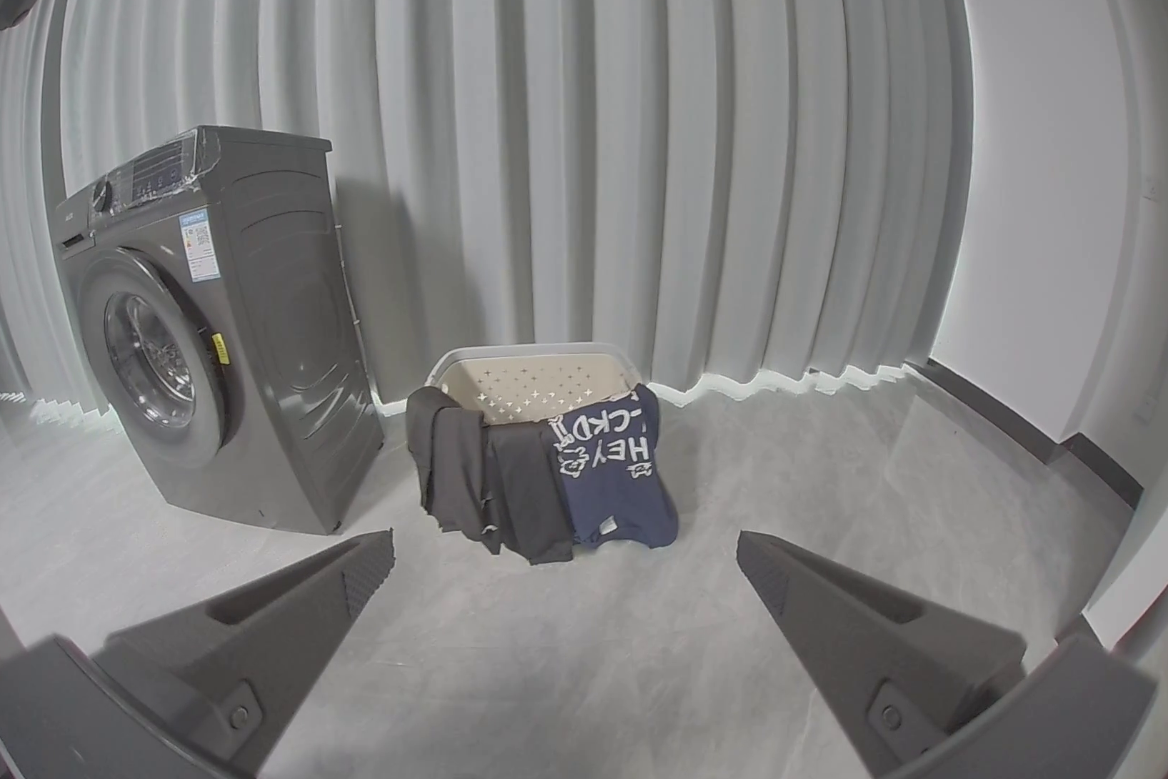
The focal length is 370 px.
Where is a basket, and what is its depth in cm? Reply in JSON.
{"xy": [501, 381], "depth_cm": 81.7}
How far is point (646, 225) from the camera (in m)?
1.007
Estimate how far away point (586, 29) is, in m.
0.796
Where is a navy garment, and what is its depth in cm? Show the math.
Position in the image: (606, 442)
Endpoints: (562, 482), (654, 464)
Size in pixels = √((654 − 562)² + (482 − 464)²) = 94 px
True size ≈ 15.0 cm
Depth = focal length × true size ÷ size in pixels = 370 × 15.0 ÷ 94 = 59.0 cm
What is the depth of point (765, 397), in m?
1.199
